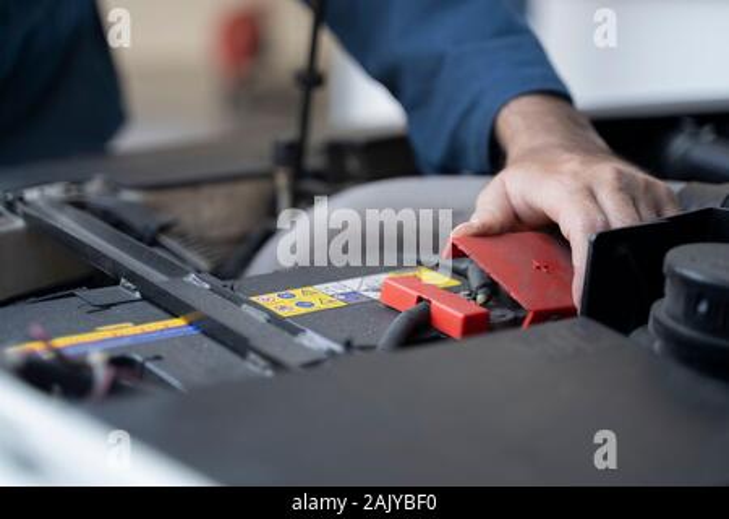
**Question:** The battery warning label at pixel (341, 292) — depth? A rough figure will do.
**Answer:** 36 inches.

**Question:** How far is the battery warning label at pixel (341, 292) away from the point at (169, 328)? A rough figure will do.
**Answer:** 5 inches.

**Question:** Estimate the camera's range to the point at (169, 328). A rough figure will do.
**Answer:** 33 inches.

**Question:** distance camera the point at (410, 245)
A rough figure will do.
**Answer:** 45 inches.

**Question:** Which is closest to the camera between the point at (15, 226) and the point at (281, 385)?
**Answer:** The point at (281, 385).

